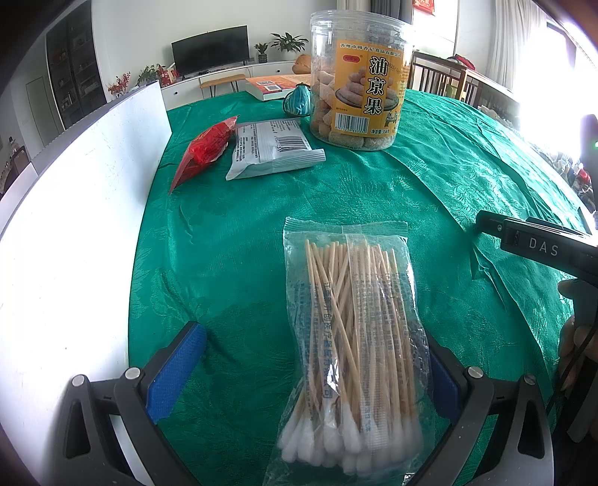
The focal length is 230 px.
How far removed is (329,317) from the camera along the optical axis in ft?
0.303

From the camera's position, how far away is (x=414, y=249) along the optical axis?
14.5 centimetres

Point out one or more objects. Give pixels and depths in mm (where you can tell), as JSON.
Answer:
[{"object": "white board", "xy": [75, 232]}, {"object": "clear plastic snack jar", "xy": [359, 75]}, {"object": "book", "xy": [273, 86], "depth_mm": 369}, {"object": "red packet", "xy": [202, 153], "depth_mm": 194}, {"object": "grey-white sachet", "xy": [273, 150], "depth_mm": 193}, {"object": "bench", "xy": [223, 80], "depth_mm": 1854}]

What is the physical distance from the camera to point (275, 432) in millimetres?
82

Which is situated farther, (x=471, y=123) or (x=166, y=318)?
(x=471, y=123)

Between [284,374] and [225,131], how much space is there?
0.244m

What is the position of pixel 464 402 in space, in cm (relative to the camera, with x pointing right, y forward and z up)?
(5.4, 5.0, -4.9)

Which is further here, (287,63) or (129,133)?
(287,63)

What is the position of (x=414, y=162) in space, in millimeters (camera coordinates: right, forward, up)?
(124, 218, 102)

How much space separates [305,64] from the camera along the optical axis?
1.625 metres

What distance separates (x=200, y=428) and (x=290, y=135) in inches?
9.67

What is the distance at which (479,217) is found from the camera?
0.152 meters

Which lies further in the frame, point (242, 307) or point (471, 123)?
point (471, 123)

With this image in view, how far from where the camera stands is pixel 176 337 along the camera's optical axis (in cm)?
8.8

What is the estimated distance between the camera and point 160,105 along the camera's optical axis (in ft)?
0.774

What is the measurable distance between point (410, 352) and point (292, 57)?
310.1 centimetres

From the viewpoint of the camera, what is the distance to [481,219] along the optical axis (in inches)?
5.86

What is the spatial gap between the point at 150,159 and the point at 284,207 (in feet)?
0.600
